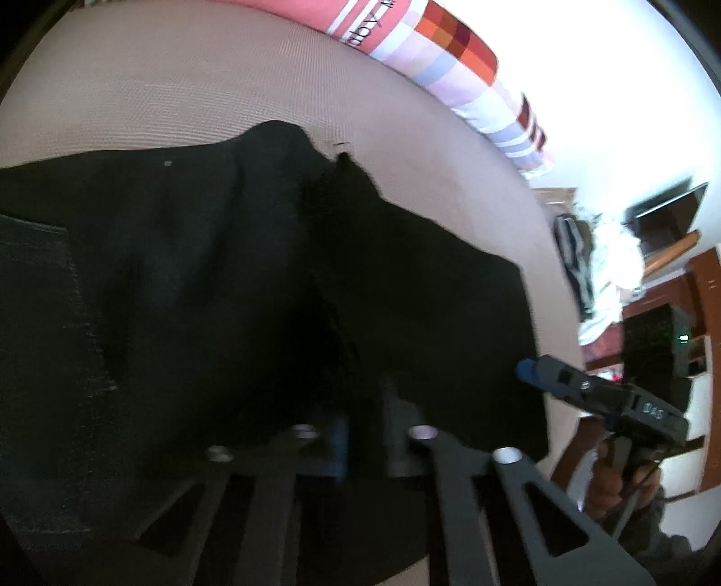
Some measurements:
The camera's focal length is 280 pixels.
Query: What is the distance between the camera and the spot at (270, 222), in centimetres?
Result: roughly 12 cm
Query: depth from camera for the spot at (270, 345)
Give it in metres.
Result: roughly 0.11 m
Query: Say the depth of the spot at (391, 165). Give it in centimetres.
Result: roughly 22 cm
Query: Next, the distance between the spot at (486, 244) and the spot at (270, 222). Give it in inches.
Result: roughly 10 in
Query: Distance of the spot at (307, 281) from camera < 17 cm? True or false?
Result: true
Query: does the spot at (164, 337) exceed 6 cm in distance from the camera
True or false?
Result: true
